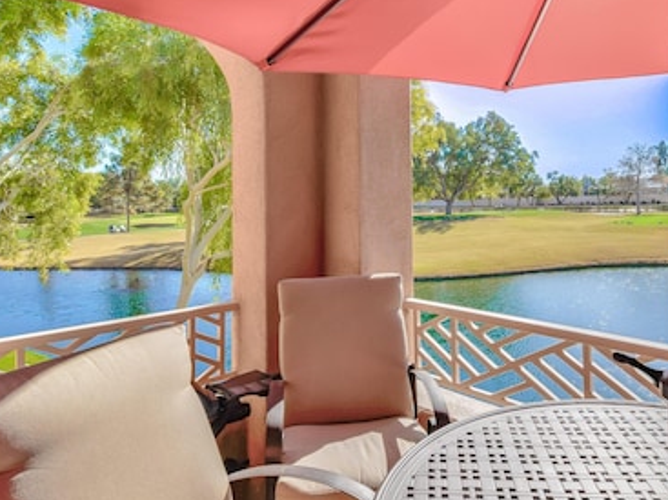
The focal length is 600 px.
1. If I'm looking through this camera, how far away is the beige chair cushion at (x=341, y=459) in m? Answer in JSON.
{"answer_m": 2.01}
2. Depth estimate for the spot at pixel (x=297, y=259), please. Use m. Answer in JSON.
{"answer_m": 2.82}
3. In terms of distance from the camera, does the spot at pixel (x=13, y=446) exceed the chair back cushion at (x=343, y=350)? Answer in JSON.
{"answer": false}
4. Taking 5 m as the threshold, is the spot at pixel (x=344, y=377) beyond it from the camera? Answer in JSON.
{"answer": false}
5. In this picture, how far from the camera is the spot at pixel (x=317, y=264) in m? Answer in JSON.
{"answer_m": 2.89}
